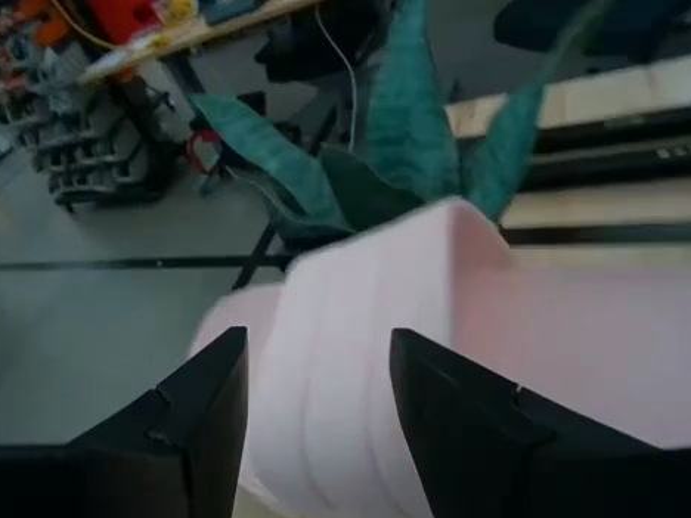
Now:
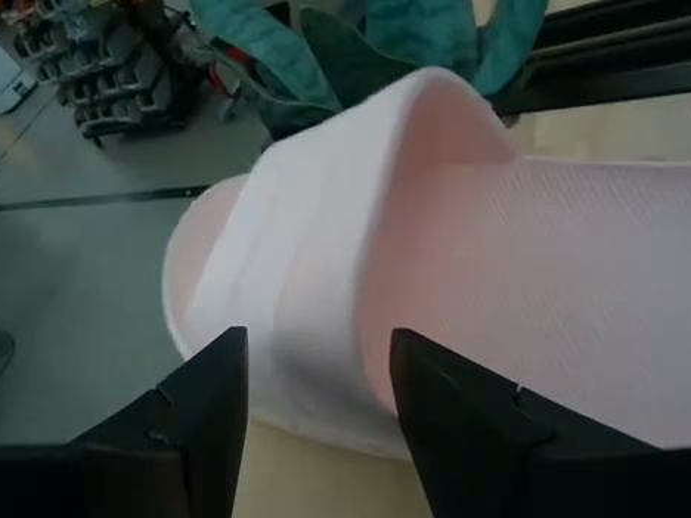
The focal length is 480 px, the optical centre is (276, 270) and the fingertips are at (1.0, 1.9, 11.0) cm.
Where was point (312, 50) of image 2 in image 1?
[327, 175]
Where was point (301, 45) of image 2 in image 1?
[309, 162]
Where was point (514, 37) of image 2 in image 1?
[499, 180]
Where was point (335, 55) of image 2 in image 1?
[346, 180]
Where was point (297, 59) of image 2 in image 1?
[304, 175]
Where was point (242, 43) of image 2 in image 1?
[258, 159]
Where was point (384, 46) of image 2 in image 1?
[380, 168]
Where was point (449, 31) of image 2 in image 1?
[438, 162]
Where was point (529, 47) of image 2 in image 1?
[512, 190]
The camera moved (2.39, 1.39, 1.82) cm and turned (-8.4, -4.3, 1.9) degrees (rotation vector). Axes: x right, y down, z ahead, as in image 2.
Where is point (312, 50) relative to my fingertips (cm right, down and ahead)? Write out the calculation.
Same point in image 1: (327, 175)
Lens distortion: small
With the camera's turn undone = (327, 175) rotated by (8.4, 4.3, -1.9) degrees = (362, 95)
Disparity in x = 362 − 312 = 50 px
Pixels from centre = 362 − 276 = 86 px
Depth = (focal length × move right − pixels from centre × move ahead) / disparity = (480 × 2.39 − 86 × 1.82) / 50 = (1147.2 − 156.52) / 50 = 990.68 / 50 = 19.8 cm
Right of the camera = (x − centre x) × depth / focal length = (312 − 276) × 19.8 / 480 = 1.5 cm
Down from the camera = (y − centre y) × depth / focal length = (50 − 270) × 19.8 / 480 = -9.1 cm
Offset = (right, down, depth) − fingertips = (1.5, -9.1, 19.8) − (1.0, 1.9, 11.0) = (0.5, -11.0, 8.8) cm
Between the fingers? no
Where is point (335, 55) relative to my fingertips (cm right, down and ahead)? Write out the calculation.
Same point in image 1: (346, 180)
Lens distortion: small
With the camera's turn undone = (346, 180) rotated by (8.4, 4.3, -1.9) degrees = (383, 100)
Disparity in x = 383 − 335 = 48 px
Pixels from centre = 383 − 276 = 107 px
Depth = (focal length × move right − pixels from centre × move ahead) / disparity = (480 × 2.39 − 107 × 1.82) / 48 = (1147.2 − 194.74) / 48 = 952.46 / 48 = 19.8 cm
Right of the camera = (x − centre x) × depth / focal length = (335 − 276) × 19.8 / 480 = 2.4 cm
Down from the camera = (y − centre y) × depth / focal length = (55 − 270) × 19.8 / 480 = -8.9 cm
Offset = (right, down, depth) − fingertips = (2.4, -8.9, 19.8) − (1.0, 1.9, 11.0) = (1.4, -10.8, 8.8) cm
Between the fingers? no
